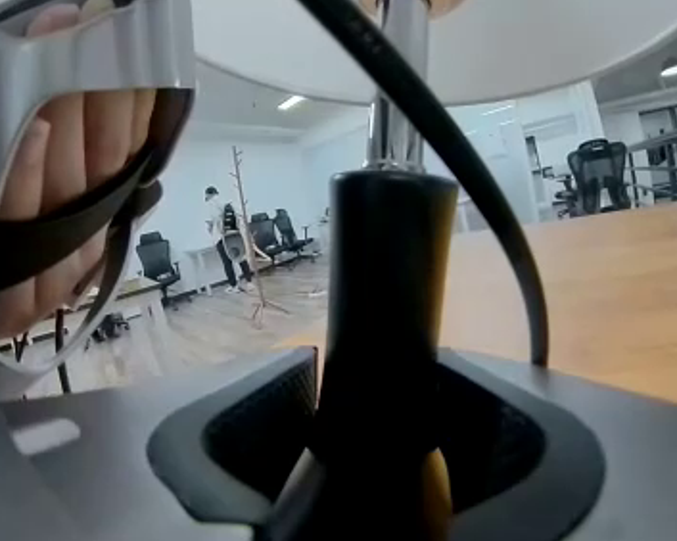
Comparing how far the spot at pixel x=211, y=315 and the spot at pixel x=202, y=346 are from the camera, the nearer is the spot at pixel x=202, y=346.
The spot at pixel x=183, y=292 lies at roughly 4.41 metres from the camera.
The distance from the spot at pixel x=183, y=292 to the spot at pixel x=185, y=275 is 0.27 metres.
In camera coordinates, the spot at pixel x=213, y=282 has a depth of 4.54 metres.
